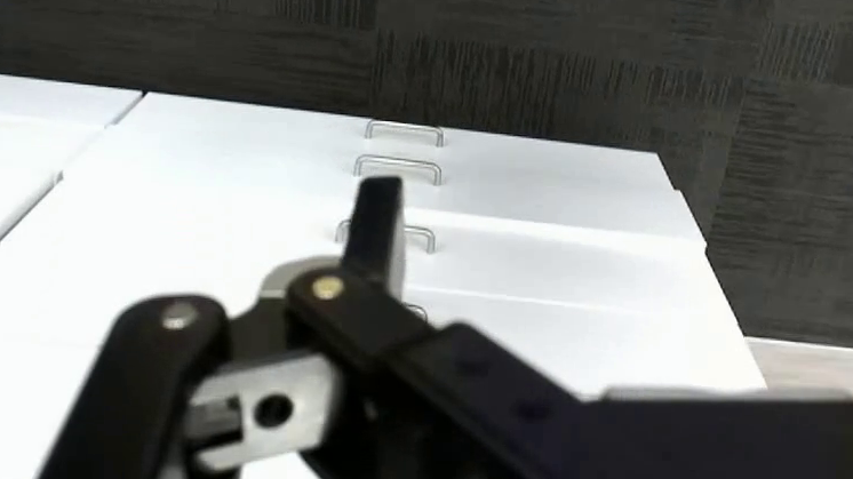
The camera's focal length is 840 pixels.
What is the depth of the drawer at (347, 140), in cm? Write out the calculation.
Real size: about 75.4 cm
Edges: (129, 114), (666, 178)
Apparent size = sqrt((666 - 129)^2 + (178 - 114)^2) = 541 px
Distance from the camera = focal length * real size / apparent size = 840 * 75.4 / 541 = 117.1 cm
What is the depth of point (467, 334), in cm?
9.8
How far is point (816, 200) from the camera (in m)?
1.434
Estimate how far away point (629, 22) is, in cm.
130.8
